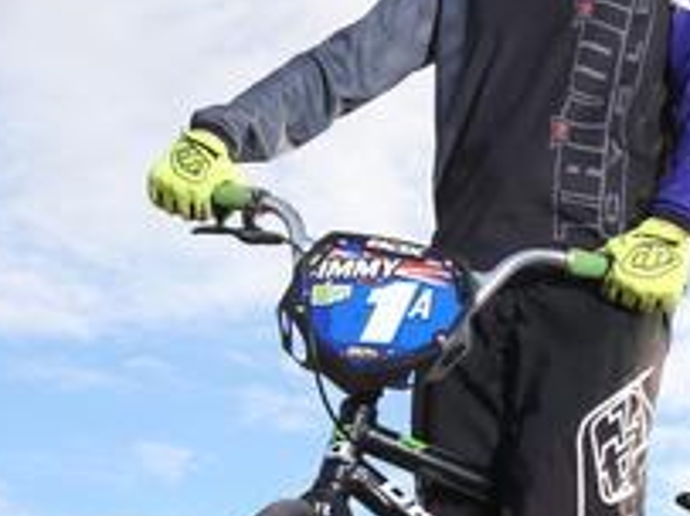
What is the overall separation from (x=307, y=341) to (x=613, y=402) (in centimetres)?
85

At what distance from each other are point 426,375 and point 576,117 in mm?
984

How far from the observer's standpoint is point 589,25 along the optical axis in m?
6.21

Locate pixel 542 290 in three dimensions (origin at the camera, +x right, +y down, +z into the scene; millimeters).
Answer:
(499, 82, 5885)

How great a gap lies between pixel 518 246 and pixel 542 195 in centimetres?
16

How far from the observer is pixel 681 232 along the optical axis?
5758mm

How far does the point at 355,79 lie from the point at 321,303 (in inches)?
46.0

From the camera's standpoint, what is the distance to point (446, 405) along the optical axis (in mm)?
5918

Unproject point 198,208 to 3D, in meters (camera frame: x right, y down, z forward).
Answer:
(-0.36, -0.12, 5.75)

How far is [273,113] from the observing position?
20.4ft

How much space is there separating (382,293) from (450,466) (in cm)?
57

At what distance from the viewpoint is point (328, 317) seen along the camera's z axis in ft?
17.8

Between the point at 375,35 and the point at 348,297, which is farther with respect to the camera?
the point at 375,35

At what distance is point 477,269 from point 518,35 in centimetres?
74

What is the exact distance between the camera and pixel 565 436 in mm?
5721

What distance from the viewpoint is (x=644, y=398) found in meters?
5.90

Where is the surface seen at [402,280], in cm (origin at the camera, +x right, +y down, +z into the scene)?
(13, 5, 541)

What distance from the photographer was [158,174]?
580cm

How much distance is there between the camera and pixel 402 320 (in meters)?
5.39
